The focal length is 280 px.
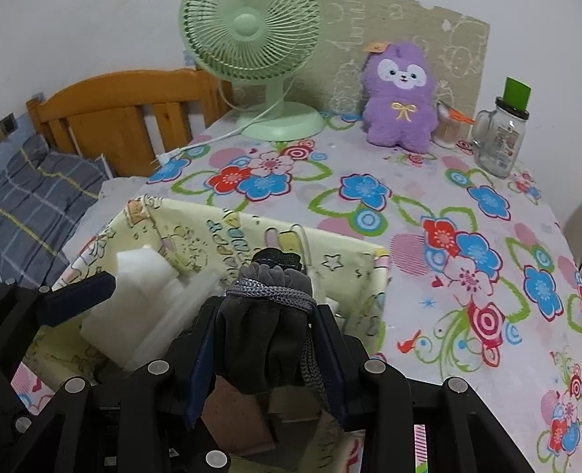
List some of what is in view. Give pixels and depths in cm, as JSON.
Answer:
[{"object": "green fan", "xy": [252, 27], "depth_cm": 30.7}, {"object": "flowery tablecloth", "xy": [475, 248], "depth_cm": 30.1}]

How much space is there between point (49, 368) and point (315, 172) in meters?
0.388

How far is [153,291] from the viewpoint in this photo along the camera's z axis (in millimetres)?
191

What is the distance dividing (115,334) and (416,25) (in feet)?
2.180

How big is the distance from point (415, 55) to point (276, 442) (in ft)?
2.010

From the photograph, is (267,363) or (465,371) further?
(465,371)

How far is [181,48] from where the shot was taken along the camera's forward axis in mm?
545

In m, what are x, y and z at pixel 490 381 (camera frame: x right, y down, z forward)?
(0.186, 0.129, 0.187)

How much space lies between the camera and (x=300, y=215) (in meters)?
0.339

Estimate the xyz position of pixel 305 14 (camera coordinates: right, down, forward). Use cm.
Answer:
(2.9, -30.9, 30.6)

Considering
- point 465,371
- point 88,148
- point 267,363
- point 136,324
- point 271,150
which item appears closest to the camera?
point 267,363

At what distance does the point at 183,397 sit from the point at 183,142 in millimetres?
764

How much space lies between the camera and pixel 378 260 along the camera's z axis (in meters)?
0.165

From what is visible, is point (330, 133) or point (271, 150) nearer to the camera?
point (271, 150)

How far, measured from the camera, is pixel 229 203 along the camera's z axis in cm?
35.6

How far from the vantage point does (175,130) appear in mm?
695

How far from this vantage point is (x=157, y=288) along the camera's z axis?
0.194 meters

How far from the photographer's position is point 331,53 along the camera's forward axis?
0.503 m
